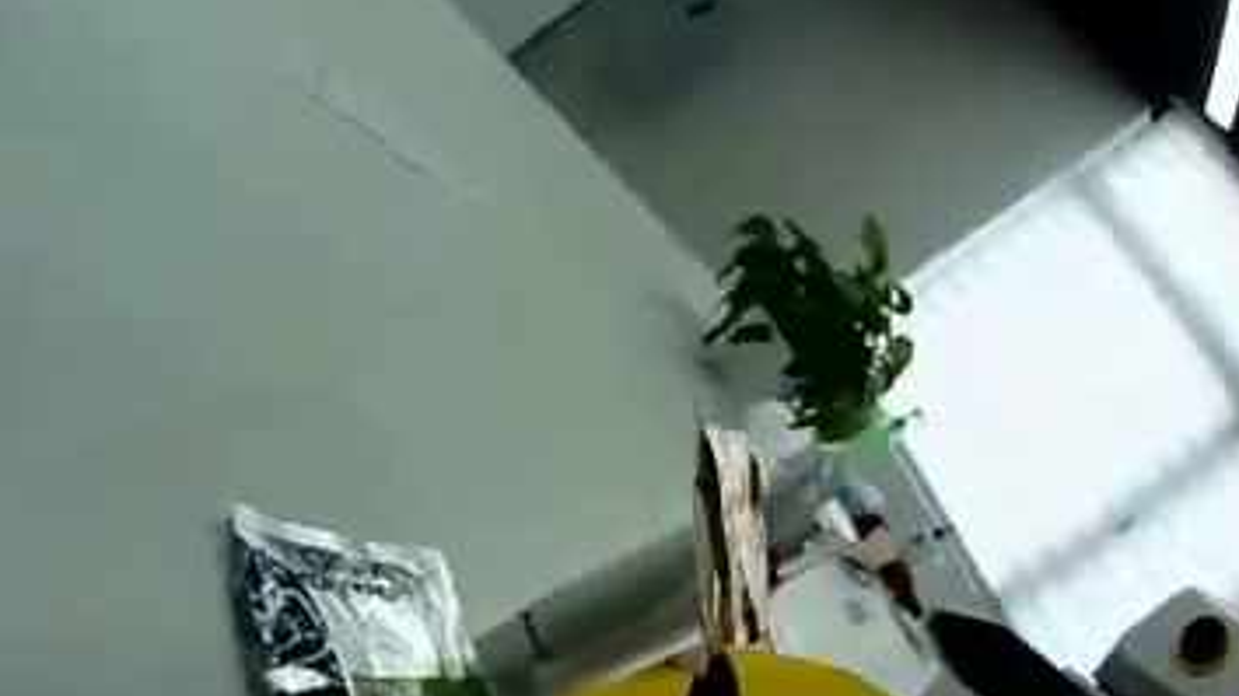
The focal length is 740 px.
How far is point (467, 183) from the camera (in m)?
0.69
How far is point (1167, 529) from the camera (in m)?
2.04
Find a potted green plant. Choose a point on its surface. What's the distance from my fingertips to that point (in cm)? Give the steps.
Where the fingertips would meet: at (666, 604), depth: about 12.4 cm
Potted green plant: at (831, 316), depth: about 111.1 cm
Ahead = object depth - fingertip depth = 111.1 - 12.4 = 98.7 cm
Right of the fingertips: about 23.0 cm
Down from the fingertips: about -5.4 cm
Straight-line distance = sqrt(ahead^2 + right^2 + down^2) = sqrt(98.7^2 + 23.0^2 + (-5.4)^2) = 101.5 cm
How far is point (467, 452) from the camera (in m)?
0.41
